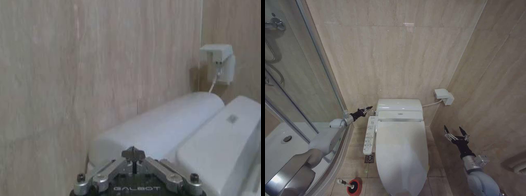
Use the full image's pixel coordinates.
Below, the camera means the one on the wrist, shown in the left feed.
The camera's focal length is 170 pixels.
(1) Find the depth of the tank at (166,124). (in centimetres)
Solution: 35.0
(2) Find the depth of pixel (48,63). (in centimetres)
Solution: 31.1
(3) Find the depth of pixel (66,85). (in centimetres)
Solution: 34.0
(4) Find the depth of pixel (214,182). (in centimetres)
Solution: 21.0
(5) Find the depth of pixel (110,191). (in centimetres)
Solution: 12.0
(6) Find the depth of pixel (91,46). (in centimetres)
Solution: 37.6
